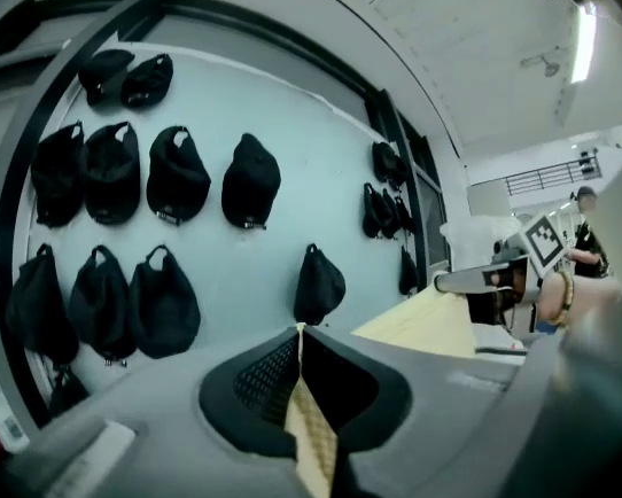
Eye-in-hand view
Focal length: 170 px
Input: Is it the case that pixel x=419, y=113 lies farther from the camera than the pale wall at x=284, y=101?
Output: yes
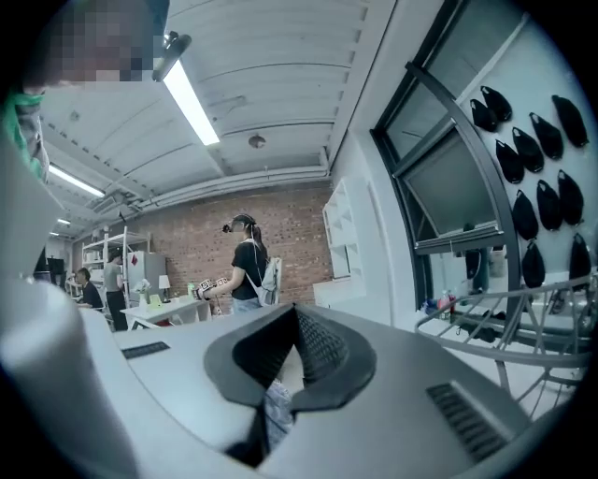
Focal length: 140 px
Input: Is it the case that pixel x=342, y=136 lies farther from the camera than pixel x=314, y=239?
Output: no
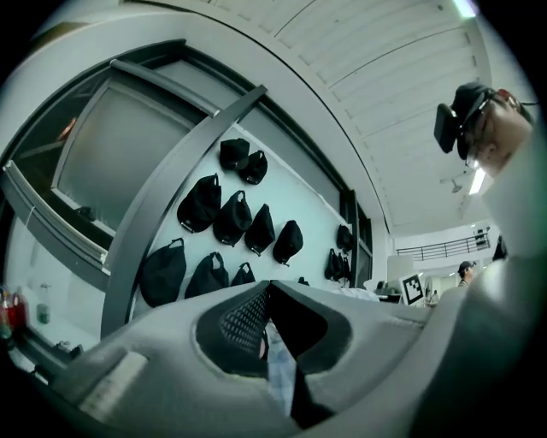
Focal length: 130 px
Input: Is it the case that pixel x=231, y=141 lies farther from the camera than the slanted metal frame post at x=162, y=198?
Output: yes
